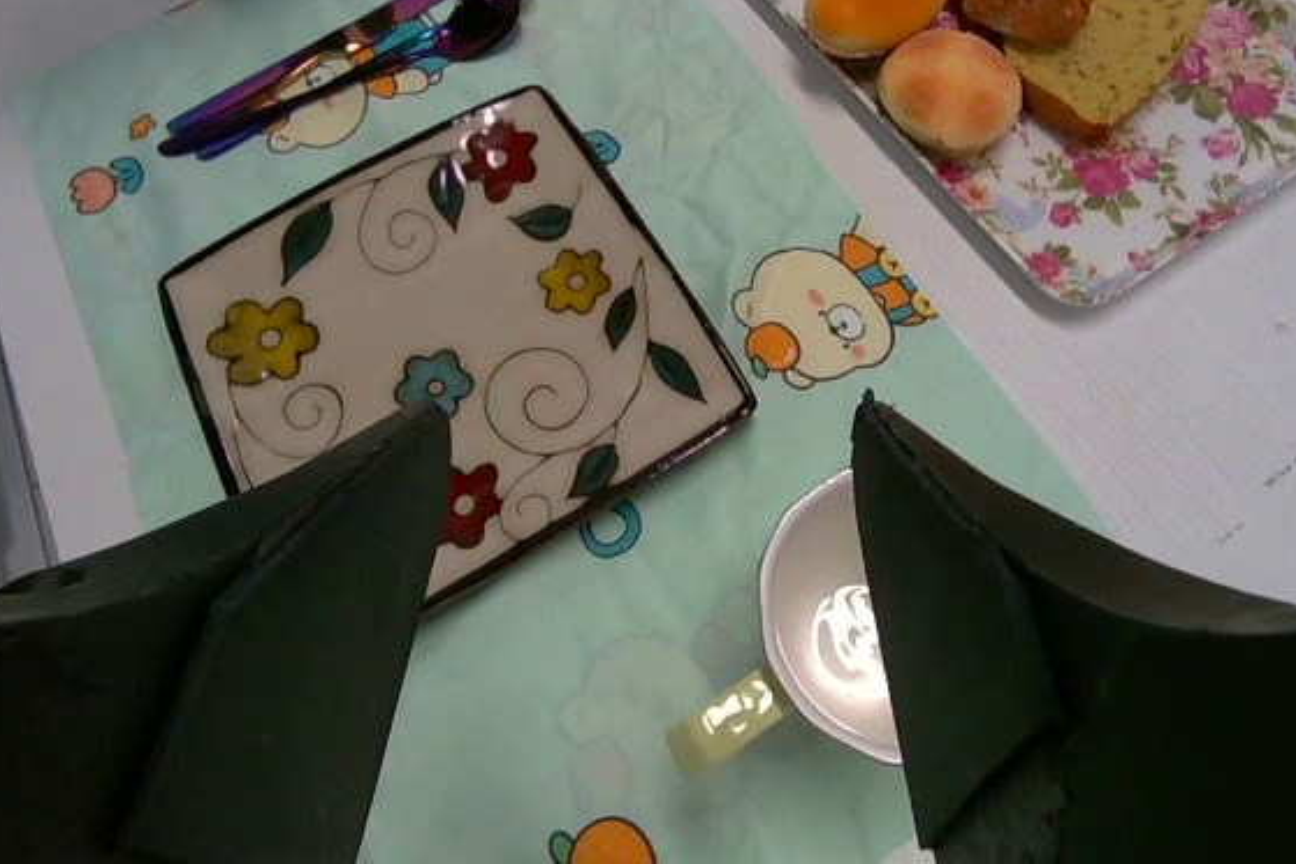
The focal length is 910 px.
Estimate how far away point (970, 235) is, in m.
0.431
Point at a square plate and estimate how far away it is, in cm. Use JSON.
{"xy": [474, 272], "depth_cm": 43.0}
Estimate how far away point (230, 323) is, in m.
0.420
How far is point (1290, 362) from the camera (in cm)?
39.4
